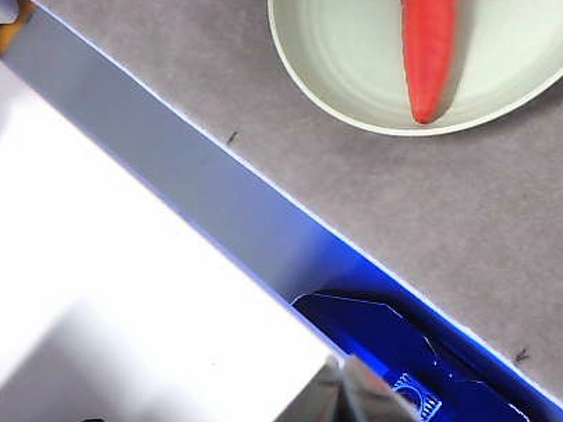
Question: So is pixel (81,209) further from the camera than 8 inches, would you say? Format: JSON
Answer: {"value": true}

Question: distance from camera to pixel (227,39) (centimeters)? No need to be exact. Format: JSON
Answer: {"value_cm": 43}

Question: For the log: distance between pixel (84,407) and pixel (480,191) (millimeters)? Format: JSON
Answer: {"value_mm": 278}

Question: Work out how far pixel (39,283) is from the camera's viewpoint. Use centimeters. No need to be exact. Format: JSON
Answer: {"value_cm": 44}

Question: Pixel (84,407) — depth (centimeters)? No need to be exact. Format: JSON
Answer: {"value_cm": 41}

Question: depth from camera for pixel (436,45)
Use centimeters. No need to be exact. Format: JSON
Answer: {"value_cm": 34}

